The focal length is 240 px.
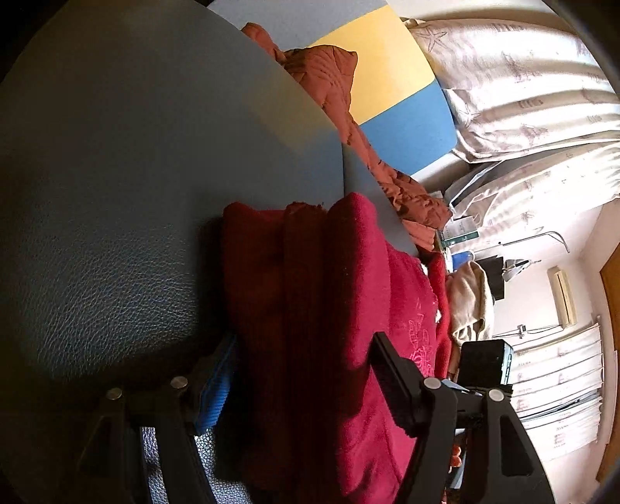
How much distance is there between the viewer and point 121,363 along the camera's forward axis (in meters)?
0.073

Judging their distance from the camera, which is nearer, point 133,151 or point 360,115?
point 133,151

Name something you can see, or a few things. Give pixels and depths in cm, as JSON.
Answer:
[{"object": "rust-red quilted jacket", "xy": [329, 81], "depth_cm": 45.3}, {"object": "folded red garment", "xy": [310, 302], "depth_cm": 10.5}, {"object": "beige garment", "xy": [470, 302], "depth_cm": 48.4}]

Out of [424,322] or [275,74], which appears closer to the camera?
[424,322]

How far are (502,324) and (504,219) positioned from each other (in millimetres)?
1970

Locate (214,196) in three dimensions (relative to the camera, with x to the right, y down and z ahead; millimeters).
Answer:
(-56, -45, 135)

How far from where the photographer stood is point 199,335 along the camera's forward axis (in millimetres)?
108

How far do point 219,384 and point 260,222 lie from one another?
0.083 meters

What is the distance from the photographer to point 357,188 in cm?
35.1

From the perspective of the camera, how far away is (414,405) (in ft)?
0.220

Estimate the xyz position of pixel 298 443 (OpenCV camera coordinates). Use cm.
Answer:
(-0.3, 8.4, 9.3)

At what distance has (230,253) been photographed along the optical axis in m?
0.121

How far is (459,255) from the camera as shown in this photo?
176.5cm

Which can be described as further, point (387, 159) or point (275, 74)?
point (387, 159)

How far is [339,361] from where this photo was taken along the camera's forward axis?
9.1 centimetres

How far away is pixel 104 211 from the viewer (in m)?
0.078

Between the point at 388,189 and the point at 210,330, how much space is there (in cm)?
54.1

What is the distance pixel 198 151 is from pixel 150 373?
13.2cm
